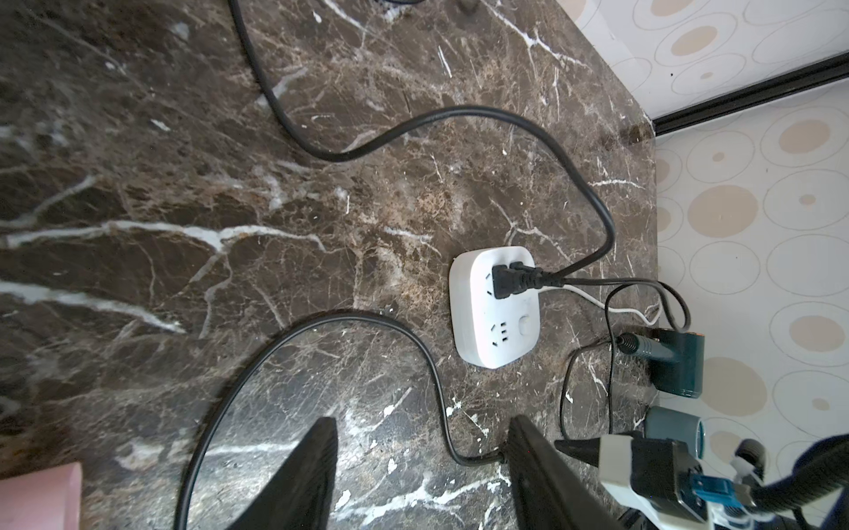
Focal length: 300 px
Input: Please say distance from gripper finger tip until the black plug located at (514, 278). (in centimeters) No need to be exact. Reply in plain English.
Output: Distance from the claw tips to the black plug located at (514, 278) is estimated at 18 cm.
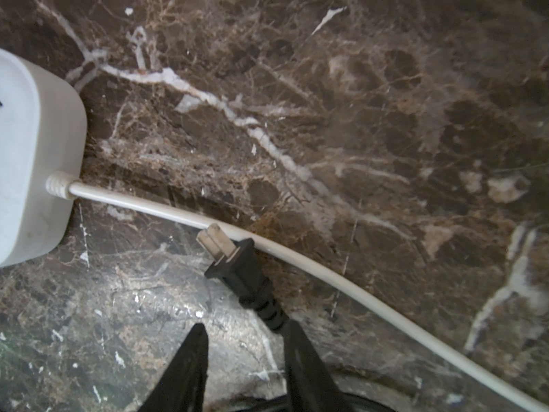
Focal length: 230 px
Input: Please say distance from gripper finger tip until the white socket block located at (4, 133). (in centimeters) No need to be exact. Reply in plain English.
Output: Distance from the claw tips to the white socket block located at (4, 133) is estimated at 13 cm.
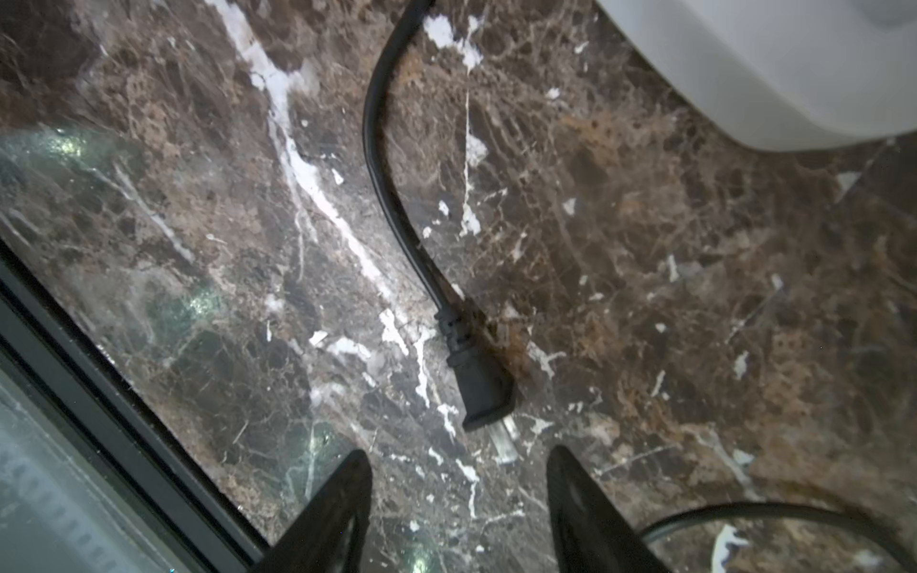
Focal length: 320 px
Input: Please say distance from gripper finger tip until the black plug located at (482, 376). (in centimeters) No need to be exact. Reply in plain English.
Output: Distance from the claw tips to the black plug located at (482, 376) is estimated at 3 cm.
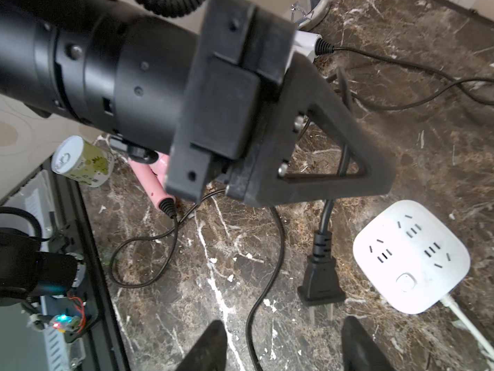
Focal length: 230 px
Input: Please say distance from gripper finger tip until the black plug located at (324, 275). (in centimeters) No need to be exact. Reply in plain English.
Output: Distance from the claw tips to the black plug located at (324, 275) is estimated at 5 cm.
